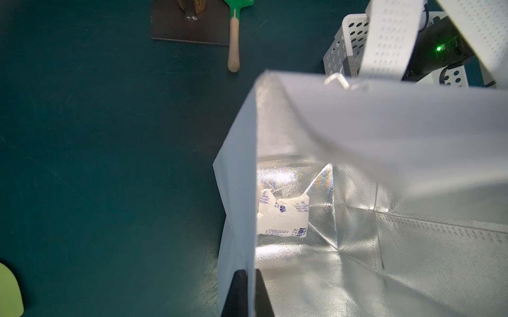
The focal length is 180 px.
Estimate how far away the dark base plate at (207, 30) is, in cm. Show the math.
Physical size ~ 13.7 cm
Opposite edges: (151, 22), (228, 22)
Size in pixels = 228 - 151 = 77 px
Depth = focal length * physical size / size in pixels = 180 * 13.7 / 77 = 32.0 cm
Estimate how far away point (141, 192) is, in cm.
29.2
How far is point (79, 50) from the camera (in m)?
0.295
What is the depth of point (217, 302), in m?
0.296
